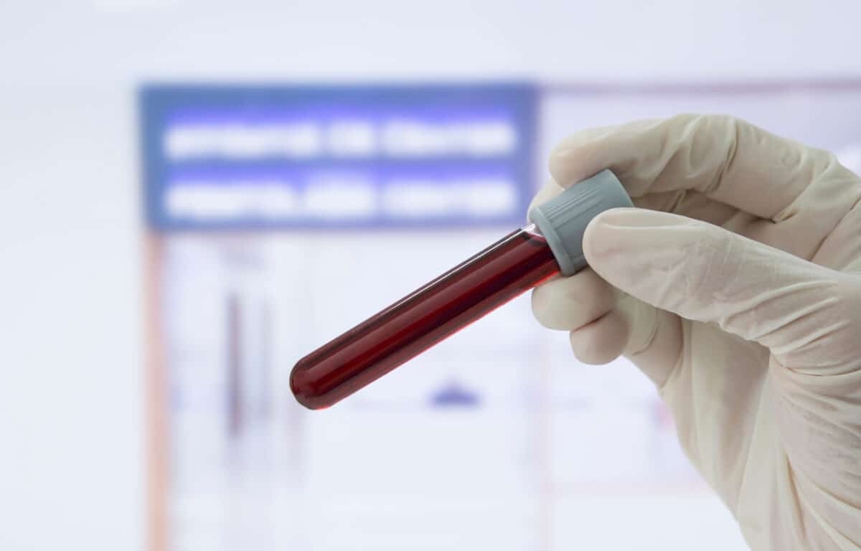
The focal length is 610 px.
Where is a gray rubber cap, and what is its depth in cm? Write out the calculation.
Location: (577, 216)
Opposite edges: (550, 250), (612, 173)
Size in pixels = √((612 - 550)² + (250 - 173)²) = 99 px
Real size ≈ 2.1 cm
Distance from the camera = focal length × real size / size in pixels = 610 × 2.1 / 99 = 12.9 cm
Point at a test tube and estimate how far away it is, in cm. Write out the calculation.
Location: (458, 294)
Opposite edges: (298, 397), (623, 189)
Size in pixels = √((623 - 298)² + (397 - 189)²) = 386 px
Real size ≈ 7.8 cm
Distance from the camera = focal length × real size / size in pixels = 610 × 7.8 / 386 = 12.3 cm
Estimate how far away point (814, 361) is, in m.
0.126
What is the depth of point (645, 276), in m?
0.131
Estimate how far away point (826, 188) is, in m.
0.147
